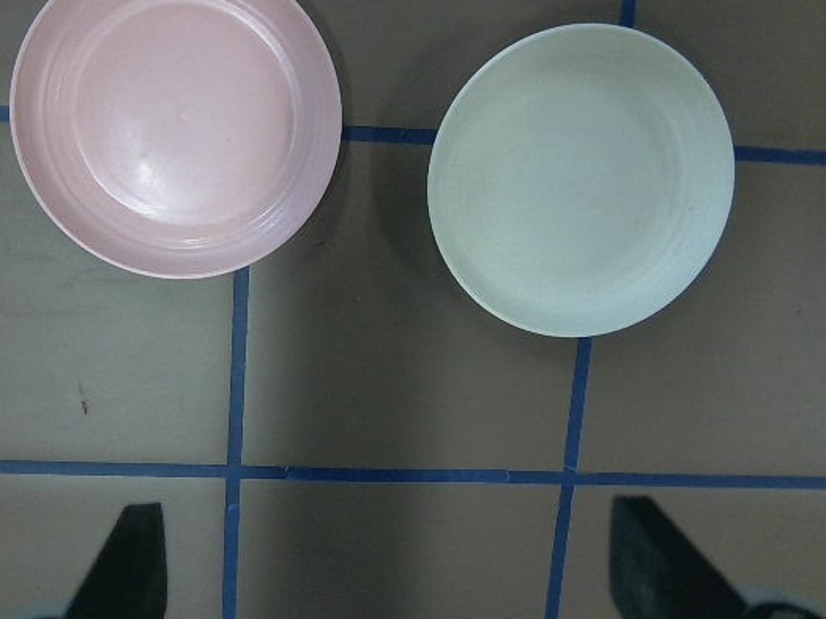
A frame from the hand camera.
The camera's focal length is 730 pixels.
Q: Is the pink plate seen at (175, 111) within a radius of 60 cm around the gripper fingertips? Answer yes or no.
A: yes
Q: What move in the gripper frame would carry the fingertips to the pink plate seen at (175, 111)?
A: 11.0 cm to the left / 11.7 cm up / 32.4 cm forward
